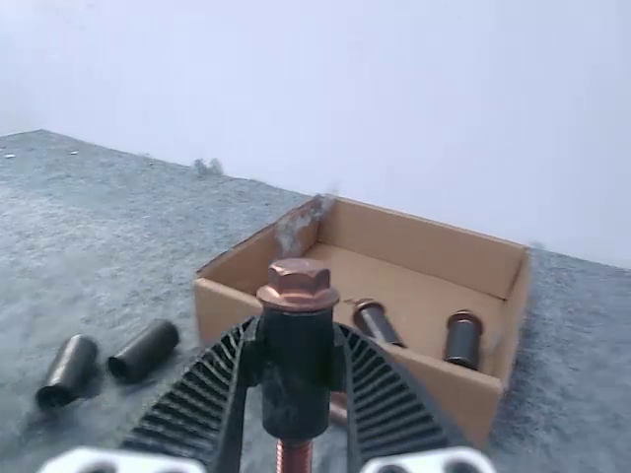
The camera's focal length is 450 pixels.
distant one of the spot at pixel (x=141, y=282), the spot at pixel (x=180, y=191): The spot at pixel (x=180, y=191).
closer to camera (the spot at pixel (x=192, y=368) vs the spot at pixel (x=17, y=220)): The spot at pixel (x=192, y=368).
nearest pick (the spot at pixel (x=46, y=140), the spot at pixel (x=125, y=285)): The spot at pixel (x=125, y=285).
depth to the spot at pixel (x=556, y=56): 0.357 m.
